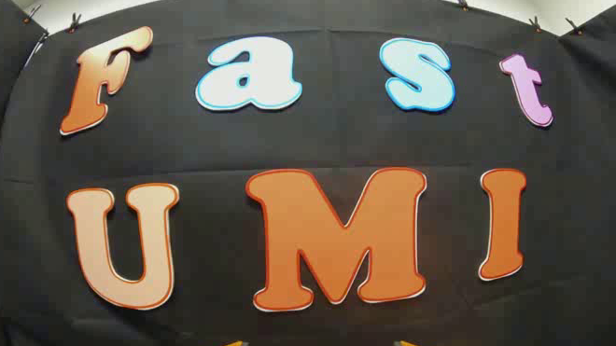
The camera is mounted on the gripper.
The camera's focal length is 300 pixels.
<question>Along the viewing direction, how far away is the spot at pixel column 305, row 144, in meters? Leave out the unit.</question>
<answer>0.640</answer>
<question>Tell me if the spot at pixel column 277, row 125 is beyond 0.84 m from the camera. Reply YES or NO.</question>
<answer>NO</answer>
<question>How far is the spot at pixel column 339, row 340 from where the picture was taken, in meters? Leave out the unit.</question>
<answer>0.585</answer>
